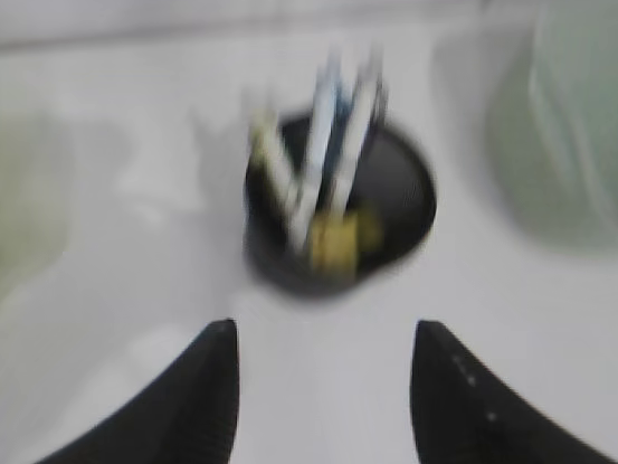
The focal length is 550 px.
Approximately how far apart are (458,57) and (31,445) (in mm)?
333

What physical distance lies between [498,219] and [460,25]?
13.6 centimetres

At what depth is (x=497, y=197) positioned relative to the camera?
13.32 inches

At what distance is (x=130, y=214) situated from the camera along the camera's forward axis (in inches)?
12.23

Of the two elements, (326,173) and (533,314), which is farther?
(533,314)

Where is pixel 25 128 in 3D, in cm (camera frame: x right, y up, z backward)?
(-15.9, 5.8, -30.9)

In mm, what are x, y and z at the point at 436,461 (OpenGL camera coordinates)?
(23, -42, -102)

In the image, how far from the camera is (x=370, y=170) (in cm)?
25.2

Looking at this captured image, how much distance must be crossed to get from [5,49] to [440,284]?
11.43 inches

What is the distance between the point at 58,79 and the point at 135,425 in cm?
29.8

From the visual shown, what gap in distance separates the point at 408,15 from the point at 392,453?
0.893 ft

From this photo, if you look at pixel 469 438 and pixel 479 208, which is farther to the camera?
pixel 479 208

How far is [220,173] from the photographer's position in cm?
32.2

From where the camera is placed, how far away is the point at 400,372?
0.307 m

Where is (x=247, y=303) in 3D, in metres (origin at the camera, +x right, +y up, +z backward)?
(-0.034, -0.040, -0.307)

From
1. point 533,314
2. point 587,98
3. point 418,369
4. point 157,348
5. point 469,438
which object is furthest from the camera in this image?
point 587,98

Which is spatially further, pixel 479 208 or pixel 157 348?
pixel 479 208

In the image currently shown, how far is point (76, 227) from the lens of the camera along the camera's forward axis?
30.6 centimetres

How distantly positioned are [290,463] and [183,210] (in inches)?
5.81

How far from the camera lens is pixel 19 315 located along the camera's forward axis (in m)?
0.293

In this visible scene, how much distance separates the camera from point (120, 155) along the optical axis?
0.318 metres

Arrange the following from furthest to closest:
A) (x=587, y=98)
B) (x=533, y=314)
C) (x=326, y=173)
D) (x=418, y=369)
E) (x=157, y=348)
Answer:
(x=587, y=98) → (x=533, y=314) → (x=157, y=348) → (x=326, y=173) → (x=418, y=369)

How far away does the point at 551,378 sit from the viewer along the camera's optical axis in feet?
1.036
